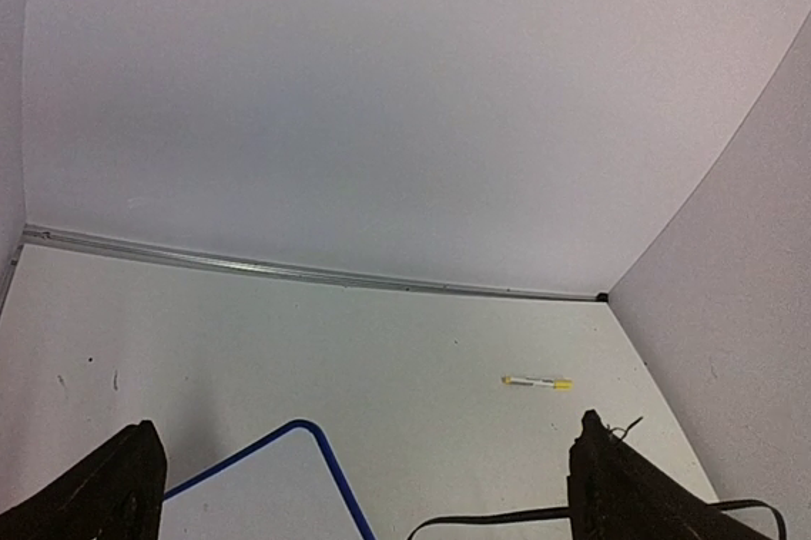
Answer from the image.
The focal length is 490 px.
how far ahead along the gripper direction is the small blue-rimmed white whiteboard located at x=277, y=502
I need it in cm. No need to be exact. About 20 centimeters.
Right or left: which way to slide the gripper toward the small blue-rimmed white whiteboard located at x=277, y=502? Hmm, left.
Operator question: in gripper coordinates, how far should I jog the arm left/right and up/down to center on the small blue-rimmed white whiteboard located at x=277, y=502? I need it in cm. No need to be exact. The gripper should go 10 centimeters left and 38 centimeters down.
